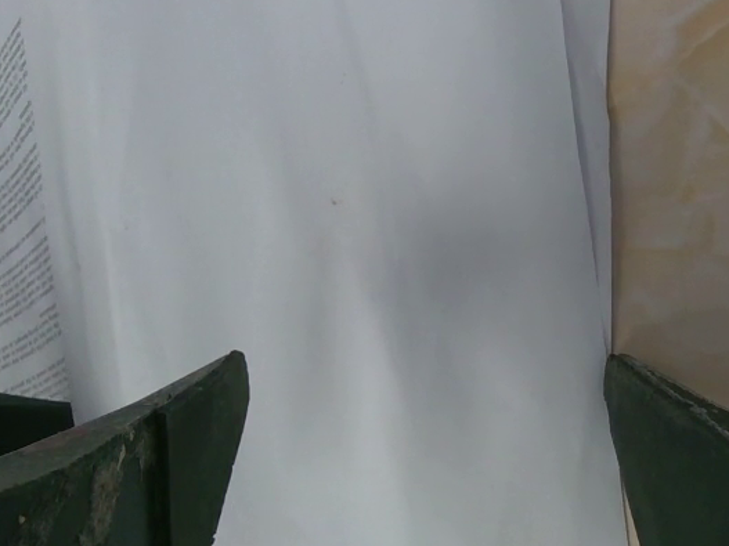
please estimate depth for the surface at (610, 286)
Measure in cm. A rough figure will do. That's 14 centimetres.
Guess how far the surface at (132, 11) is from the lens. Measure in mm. Looks like 245 millimetres.
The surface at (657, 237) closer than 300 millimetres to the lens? Yes
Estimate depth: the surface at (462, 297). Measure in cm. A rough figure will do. Depth: 17 centimetres.
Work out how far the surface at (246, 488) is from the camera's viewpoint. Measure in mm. 238 millimetres, roughly.
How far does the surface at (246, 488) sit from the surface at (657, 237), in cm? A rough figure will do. Estimated: 18 centimetres.
